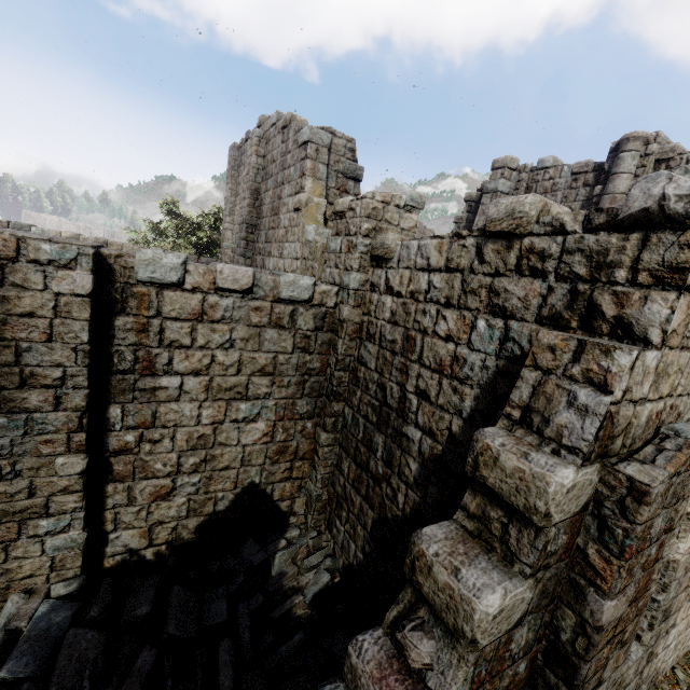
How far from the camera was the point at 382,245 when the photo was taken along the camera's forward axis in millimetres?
6246

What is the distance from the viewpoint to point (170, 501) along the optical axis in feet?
20.7

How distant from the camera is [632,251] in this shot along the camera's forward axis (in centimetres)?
302

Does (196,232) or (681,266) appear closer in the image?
(681,266)

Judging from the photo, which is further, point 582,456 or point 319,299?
point 319,299

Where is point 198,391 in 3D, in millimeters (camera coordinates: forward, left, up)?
(6051, 2562, -823)

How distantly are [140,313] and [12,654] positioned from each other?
458 cm

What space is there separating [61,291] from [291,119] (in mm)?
9901

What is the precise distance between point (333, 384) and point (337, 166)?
285 inches

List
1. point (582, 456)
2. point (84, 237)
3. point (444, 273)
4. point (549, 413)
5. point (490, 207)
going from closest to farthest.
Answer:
point (582, 456) → point (549, 413) → point (490, 207) → point (444, 273) → point (84, 237)

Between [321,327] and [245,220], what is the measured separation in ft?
30.6

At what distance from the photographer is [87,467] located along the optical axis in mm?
5160

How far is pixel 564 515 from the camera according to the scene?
8.75 ft

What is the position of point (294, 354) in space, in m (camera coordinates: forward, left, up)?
(6.77, 0.98, -0.18)

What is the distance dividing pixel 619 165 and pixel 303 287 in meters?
11.3

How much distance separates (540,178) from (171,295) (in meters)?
14.5

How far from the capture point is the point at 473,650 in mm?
2514

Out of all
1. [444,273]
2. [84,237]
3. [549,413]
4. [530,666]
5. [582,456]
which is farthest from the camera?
[84,237]

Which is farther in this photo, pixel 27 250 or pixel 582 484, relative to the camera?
pixel 27 250

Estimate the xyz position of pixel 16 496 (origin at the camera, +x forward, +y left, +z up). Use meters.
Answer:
(4.86, 4.62, -2.13)

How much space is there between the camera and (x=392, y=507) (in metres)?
5.69

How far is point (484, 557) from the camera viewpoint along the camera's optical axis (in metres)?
2.83

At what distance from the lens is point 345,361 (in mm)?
6973
